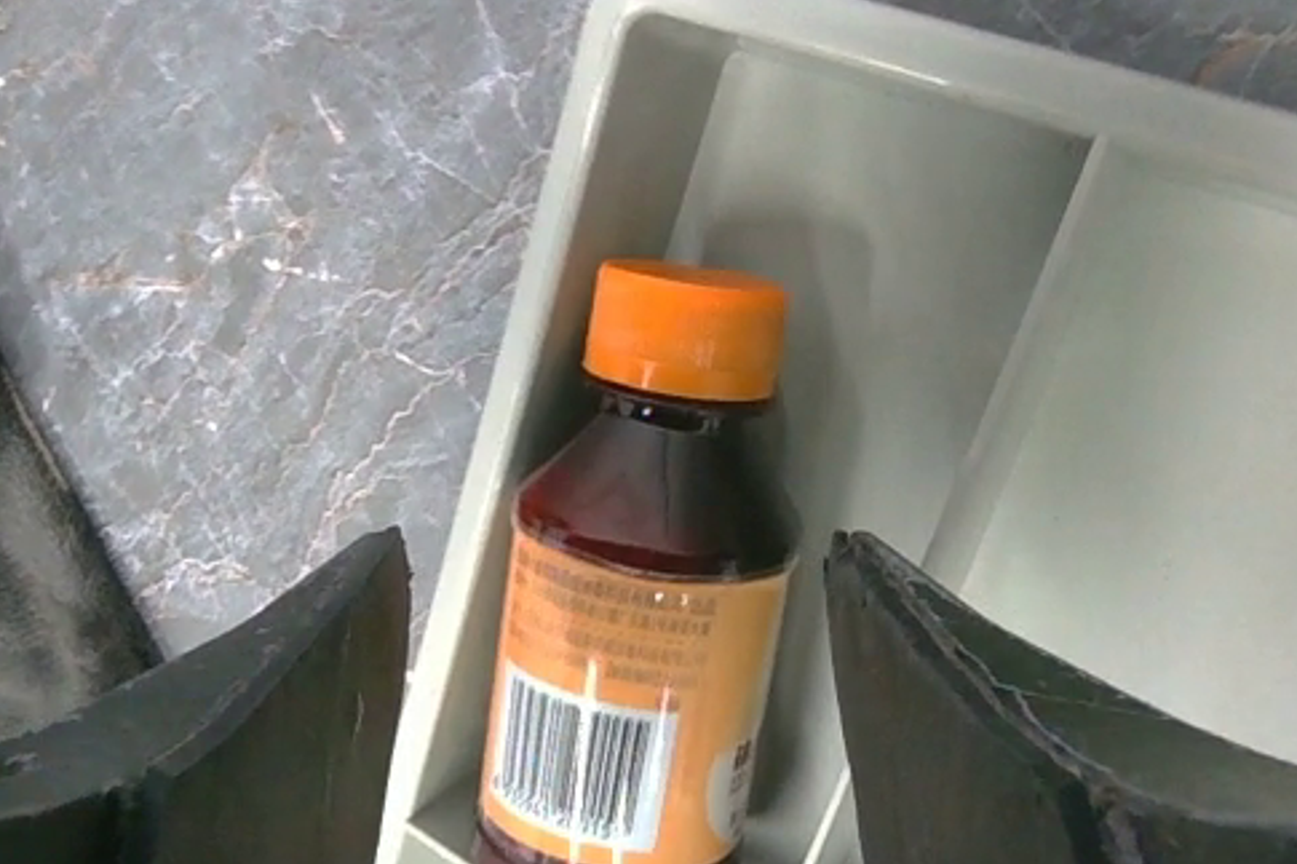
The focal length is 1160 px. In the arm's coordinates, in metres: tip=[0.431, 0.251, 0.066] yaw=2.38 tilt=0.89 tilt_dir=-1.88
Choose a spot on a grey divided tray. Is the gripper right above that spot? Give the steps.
Grey divided tray: pixel (1274, 391)
Where the gripper would land: (657, 537)
Gap right in the image ≈ 0.074 m
Gap up in the image ≈ 0.019 m
Image right, in the arm's axes = (cos(yaw), sin(yaw)) = (cos(2.38), sin(2.38)) = (-0.724, 0.690)
Image up, in the arm's axes = (-sin(yaw), cos(yaw)) = (-0.690, -0.724)
Move = gap right × image right + gap up × image up = 0.074 × (-0.724, 0.690) + 0.019 × (-0.690, -0.724) = (-0.067, 0.037) m
New position = tip + move = (0.431, 0.251) + (-0.067, 0.037) = (0.364, 0.288) m
Distance to move = √((-0.067)² + 0.037²) = 0.077 m
Lined up (within 0.02 m)? 0.077 ≥ 0.02, so no
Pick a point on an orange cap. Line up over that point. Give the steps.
Orange cap: pixel (685, 327)
Where the gripper would land: (657, 537)
Gap right in the image ≈ 0.001 m
Gap up in the image ≈ 0.029 m
Image right, in the arm's axes = (cos(yaw), sin(yaw)) = (cos(2.38), sin(2.38)) = (-0.724, 0.690)
Image up, in the arm's axes = (-sin(yaw), cos(yaw)) = (-0.690, -0.724)
Move = gap right × image right + gap up × image up = 0.001 × (-0.724, 0.690) + 0.029 × (-0.690, -0.724) = (-0.021, -0.020) m
New position = tip + move = (0.431, 0.251) + (-0.021, -0.020) = (0.410, 0.231) m
Distance to move = √((-0.021)² + (-0.020)²) = 0.029 m
Lined up already (within 0.02 m)? 0.029 ≥ 0.02, so no
